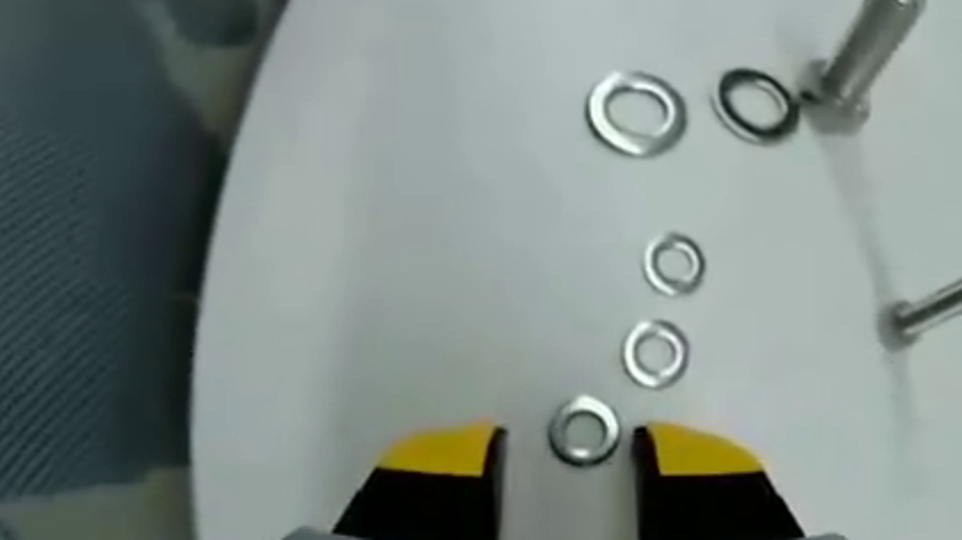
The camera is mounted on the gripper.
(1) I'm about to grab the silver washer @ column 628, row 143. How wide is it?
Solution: 35 millimeters
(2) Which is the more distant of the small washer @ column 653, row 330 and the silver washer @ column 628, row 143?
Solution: the silver washer
